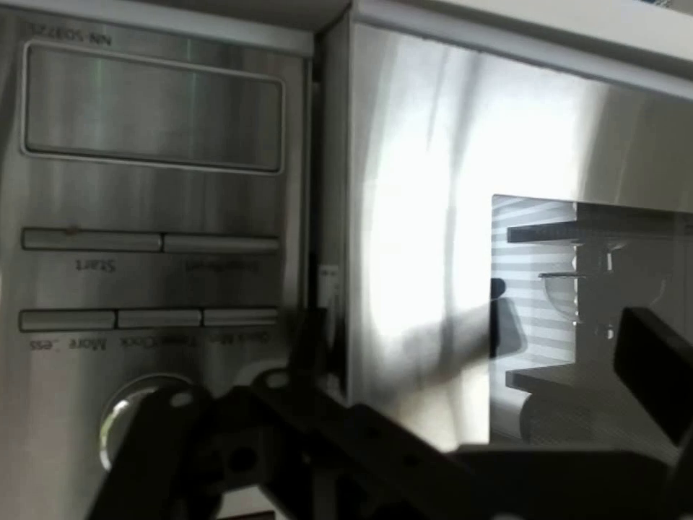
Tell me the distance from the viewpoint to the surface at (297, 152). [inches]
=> 6.5 in.
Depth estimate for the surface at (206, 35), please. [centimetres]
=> 15.7 cm.
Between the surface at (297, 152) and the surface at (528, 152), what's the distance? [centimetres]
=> 8.7 cm.
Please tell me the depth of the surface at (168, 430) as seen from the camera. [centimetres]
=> 9.8 cm.
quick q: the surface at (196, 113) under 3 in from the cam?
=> No.
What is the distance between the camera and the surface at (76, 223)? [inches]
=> 5.7 in.
